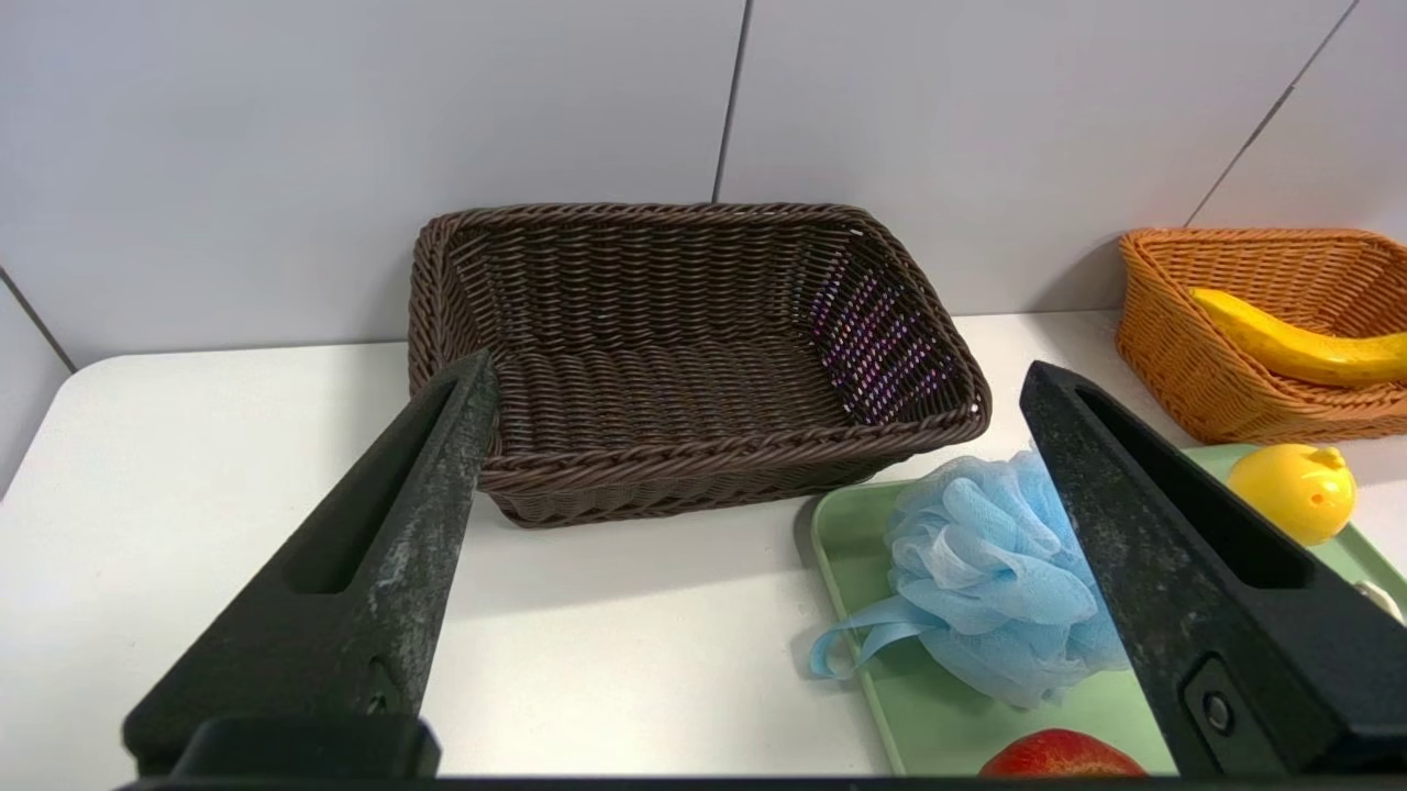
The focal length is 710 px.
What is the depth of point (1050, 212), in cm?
52.6
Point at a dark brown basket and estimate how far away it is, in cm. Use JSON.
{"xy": [705, 467], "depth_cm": 32.5}
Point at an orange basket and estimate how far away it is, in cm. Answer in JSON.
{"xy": [1186, 372], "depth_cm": 51.0}
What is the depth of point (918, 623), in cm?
34.2
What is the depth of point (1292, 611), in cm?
7.2
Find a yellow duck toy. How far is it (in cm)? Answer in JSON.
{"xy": [1293, 496], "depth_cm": 35.0}
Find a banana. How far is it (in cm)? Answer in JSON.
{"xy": [1309, 347], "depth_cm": 55.1}
